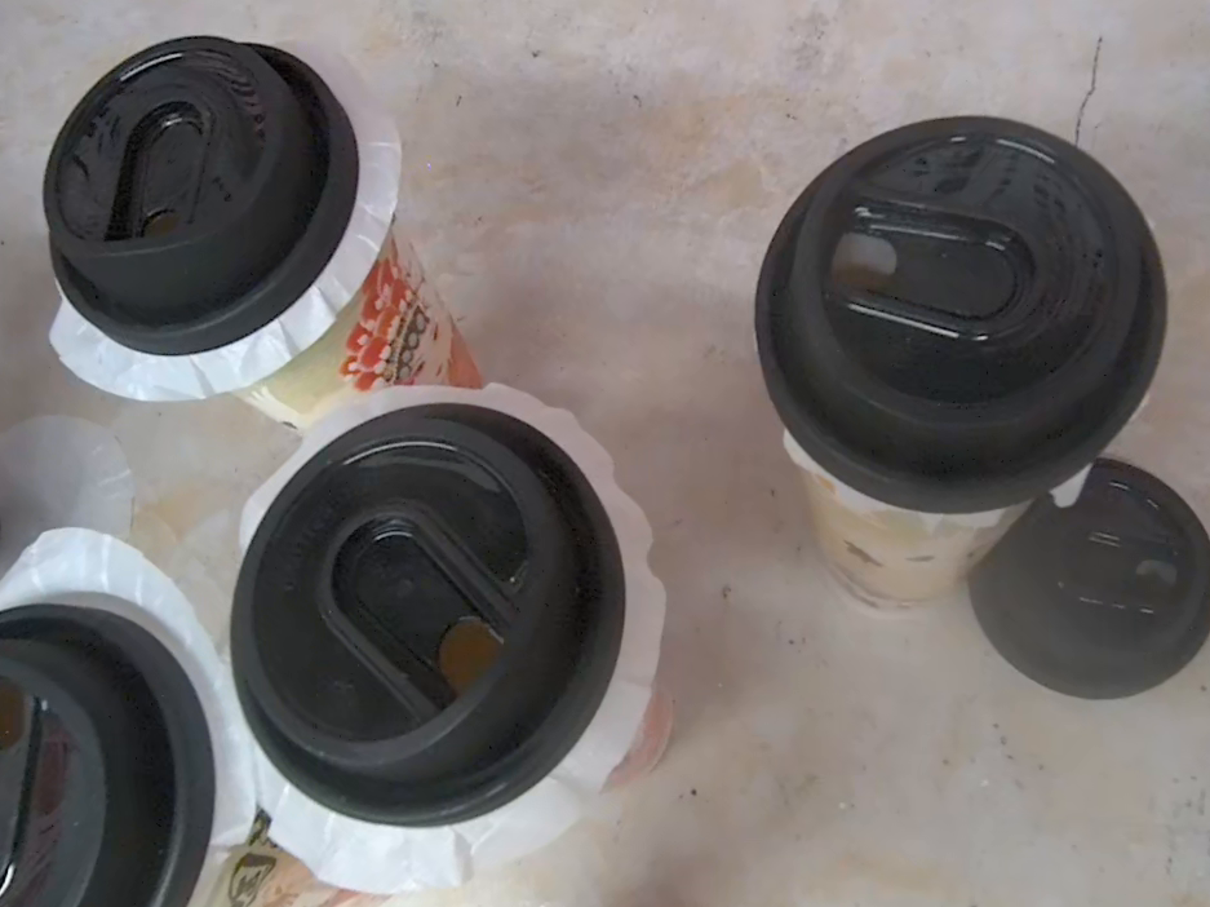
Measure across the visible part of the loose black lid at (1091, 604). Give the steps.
Real size: about 8.7 cm
Edge pixels: (1026, 673), (1187, 504)
Size in the image = sqrt((1187 - 1026)^2 + (673 - 504)^2) = 233 px
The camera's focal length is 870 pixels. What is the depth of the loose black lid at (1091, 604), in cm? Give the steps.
Distance = focal length * real size / size in the image = 870 * 8.7 / 233 = 32.5 cm
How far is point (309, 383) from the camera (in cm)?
26.9
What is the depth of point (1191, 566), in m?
0.33
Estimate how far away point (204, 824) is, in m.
0.20
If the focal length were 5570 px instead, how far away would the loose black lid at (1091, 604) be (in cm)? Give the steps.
Distance = focal length * real size / size in the image = 5570 * 8.7 / 233 = 208.0 cm
